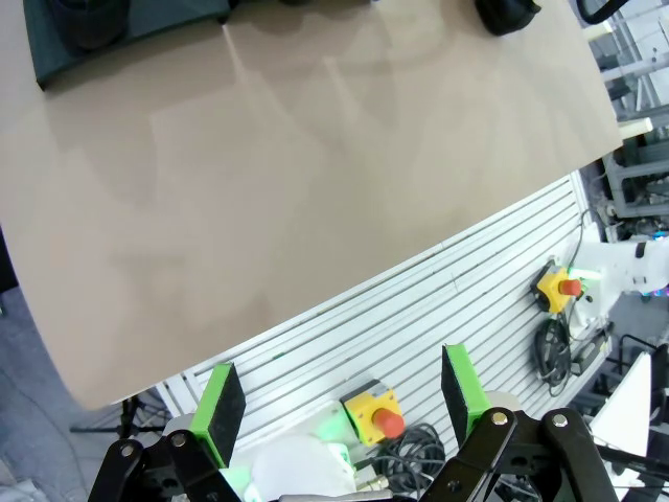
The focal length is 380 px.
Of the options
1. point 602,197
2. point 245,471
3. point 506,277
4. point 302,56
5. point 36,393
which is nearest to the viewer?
point 302,56

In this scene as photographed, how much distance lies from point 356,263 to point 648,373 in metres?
1.15

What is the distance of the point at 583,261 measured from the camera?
0.78 m

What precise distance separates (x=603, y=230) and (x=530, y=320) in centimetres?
195.2

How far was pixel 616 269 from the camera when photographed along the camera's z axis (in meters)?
0.70

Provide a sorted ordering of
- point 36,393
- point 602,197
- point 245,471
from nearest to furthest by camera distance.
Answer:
point 245,471, point 36,393, point 602,197

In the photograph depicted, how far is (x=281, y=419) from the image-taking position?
1.835 feet

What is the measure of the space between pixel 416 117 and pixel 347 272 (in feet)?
0.77

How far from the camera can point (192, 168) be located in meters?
0.38

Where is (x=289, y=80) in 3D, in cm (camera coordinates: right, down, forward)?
(-5.7, -21.3, 42.0)

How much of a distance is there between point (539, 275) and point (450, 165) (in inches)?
17.47

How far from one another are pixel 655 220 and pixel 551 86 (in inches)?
92.17

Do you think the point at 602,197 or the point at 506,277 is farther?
the point at 602,197

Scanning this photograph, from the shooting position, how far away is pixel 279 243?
0.42 metres

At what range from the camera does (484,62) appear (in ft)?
1.79

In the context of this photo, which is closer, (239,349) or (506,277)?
(239,349)

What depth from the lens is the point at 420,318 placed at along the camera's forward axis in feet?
2.16

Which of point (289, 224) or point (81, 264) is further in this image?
point (289, 224)

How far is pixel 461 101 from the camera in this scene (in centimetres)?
52.2

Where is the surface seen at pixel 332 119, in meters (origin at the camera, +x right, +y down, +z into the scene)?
(-0.005, -0.168, 0.442)

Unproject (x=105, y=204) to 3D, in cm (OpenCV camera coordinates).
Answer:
(-24.2, -5.6, 34.4)

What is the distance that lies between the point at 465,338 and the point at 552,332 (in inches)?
10.33

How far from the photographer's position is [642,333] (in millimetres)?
2516
